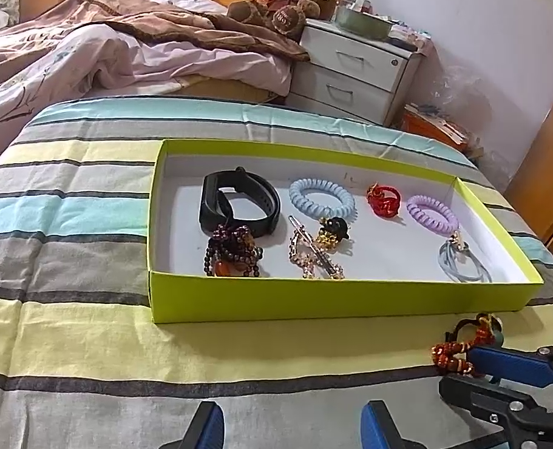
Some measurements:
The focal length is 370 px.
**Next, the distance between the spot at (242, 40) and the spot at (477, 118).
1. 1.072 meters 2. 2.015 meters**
1.

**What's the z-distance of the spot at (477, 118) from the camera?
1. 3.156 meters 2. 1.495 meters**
2.

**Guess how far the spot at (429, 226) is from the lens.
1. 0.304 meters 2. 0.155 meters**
1.

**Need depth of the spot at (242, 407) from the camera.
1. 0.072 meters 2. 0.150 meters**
2.

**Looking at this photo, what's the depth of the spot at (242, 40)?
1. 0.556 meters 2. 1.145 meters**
2.

